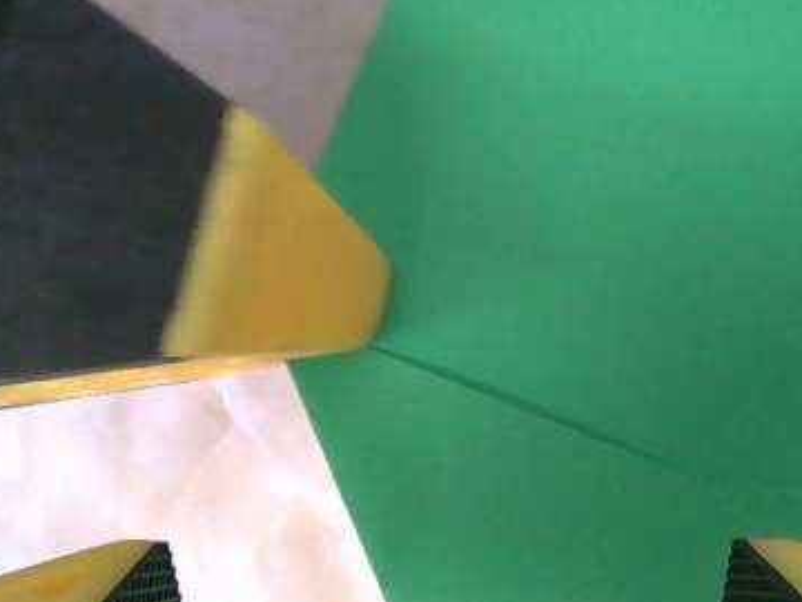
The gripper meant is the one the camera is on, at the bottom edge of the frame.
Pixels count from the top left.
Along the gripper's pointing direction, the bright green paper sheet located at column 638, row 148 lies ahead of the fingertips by 86 mm.
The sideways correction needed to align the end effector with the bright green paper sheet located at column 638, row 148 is 35 mm to the right.
